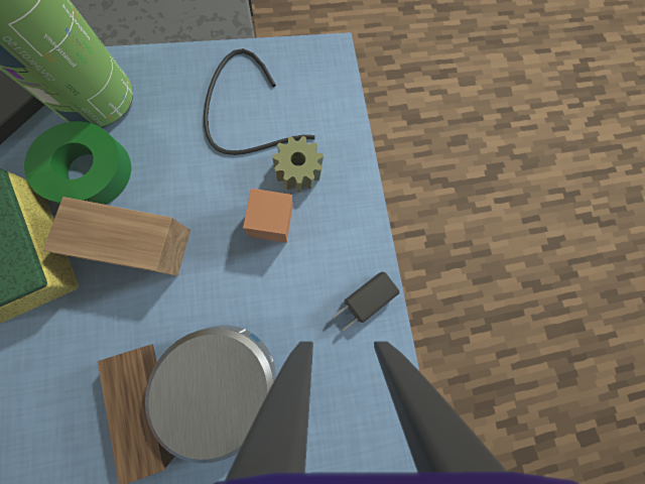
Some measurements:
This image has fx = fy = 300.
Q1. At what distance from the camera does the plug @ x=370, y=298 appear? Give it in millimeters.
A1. 236 millimeters

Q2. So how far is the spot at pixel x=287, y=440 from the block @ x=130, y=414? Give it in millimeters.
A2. 192 millimeters

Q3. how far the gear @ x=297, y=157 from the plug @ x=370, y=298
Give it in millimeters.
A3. 136 millimeters

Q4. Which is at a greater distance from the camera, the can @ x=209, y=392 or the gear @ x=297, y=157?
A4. The gear

